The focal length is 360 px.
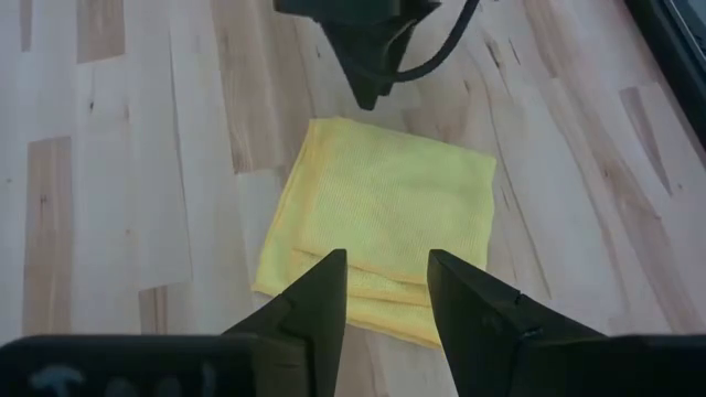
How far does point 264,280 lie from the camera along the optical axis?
0.910 ft

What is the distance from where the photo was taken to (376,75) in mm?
248

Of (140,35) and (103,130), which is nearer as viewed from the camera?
(103,130)

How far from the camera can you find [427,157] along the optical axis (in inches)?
12.17

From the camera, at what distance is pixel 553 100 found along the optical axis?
324mm

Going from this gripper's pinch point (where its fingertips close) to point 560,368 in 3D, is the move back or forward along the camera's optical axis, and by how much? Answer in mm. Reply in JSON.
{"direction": "back", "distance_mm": 61}

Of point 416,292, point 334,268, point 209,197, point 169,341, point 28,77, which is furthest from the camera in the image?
point 28,77

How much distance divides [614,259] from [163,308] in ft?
1.177

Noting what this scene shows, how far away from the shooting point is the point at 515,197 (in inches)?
11.77

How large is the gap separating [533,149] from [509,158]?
2.4 centimetres

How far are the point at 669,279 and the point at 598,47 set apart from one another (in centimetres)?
21.7

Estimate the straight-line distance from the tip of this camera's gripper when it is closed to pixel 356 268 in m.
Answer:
0.171

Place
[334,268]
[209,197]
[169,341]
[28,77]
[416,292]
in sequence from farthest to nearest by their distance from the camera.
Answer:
[28,77] > [209,197] > [416,292] > [334,268] > [169,341]

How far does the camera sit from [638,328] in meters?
0.270

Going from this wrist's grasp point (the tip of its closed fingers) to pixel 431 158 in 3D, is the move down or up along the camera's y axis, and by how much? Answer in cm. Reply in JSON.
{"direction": "up", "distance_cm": 5.5}

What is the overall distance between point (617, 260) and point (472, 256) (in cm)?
11.6

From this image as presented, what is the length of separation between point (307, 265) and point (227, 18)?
257 mm

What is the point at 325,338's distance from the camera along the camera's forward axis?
0.071 meters

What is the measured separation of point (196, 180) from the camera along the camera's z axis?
0.305m

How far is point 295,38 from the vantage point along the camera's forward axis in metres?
0.344

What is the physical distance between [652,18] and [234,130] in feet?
1.316

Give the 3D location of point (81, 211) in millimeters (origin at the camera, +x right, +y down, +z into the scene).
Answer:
(-230, 8, 298)

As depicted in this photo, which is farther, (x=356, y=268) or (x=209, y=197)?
(x=209, y=197)

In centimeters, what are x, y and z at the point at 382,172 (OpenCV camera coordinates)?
(2.4, -2.4, 30.5)

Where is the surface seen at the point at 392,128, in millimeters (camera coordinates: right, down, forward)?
(33, -64, 317)

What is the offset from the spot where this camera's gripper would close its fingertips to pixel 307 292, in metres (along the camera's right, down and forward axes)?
(-0.020, 0.001, -0.034)
